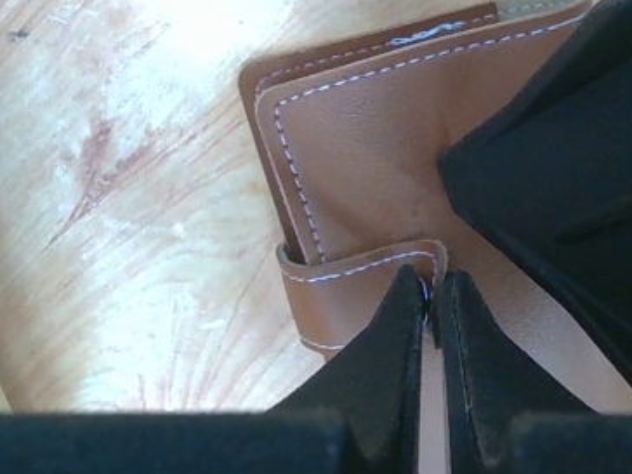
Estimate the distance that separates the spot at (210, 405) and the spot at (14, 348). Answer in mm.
45

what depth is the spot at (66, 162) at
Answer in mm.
165

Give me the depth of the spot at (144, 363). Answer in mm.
185

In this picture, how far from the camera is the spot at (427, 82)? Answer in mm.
139

